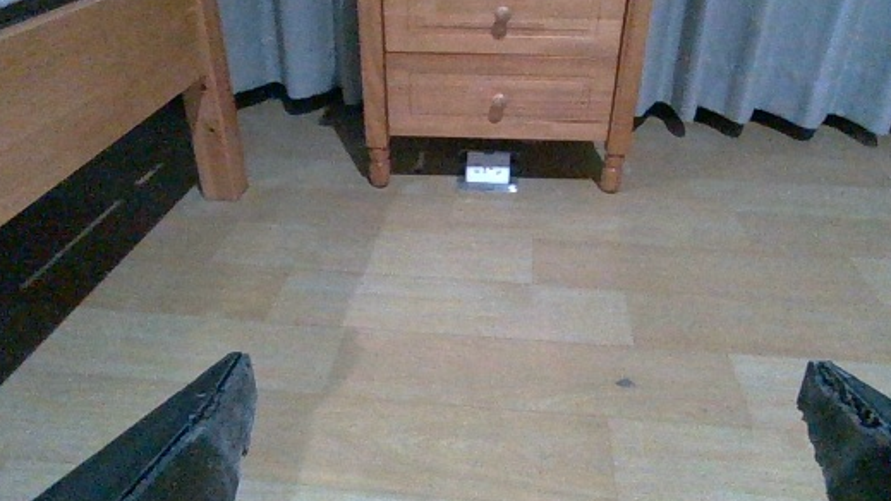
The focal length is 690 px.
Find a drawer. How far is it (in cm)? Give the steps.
Position in the image: (447, 6)
Opposite edges: (383, 1), (623, 11)
Size in the image = √((623 − 383)² + (11 − 1)²) = 240 px
True size ≈ 37.4 cm
Distance from the camera = focal length × true size / size in the image = 690 × 37.4 / 240 = 107.5 cm
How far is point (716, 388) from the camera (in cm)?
82.3
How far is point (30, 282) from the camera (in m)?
0.994
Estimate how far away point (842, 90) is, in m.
1.420
